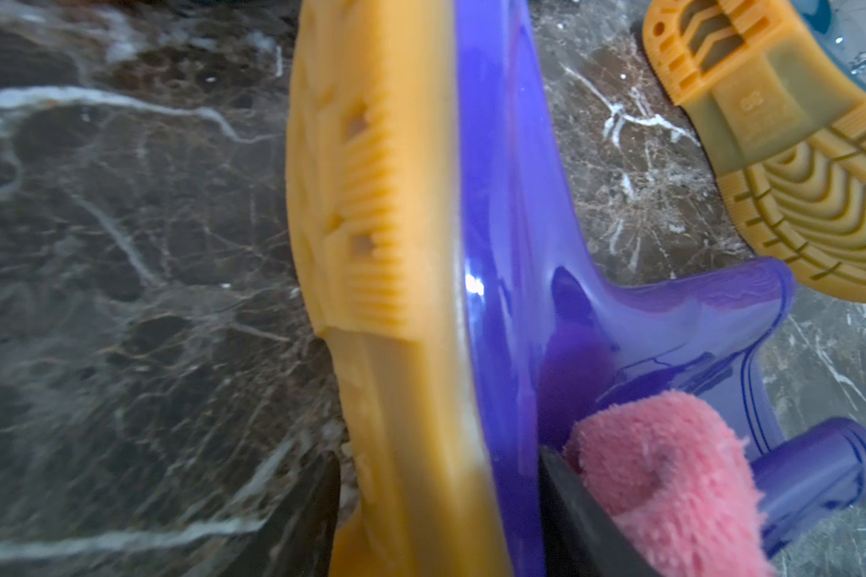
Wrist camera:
Determine the axial distance between the fingertips and the sole at pixel <807, 146>. Tell me briefly.
Answer: The axial distance from the jaws to the sole at pixel <807, 146> is 14.7 centimeters.
Relative to where the hand is now, is the sole at pixel <807, 146> left or right? Tell me briefly.
Answer: To grasp the sole at pixel <807, 146>, the jaws have to slide right.
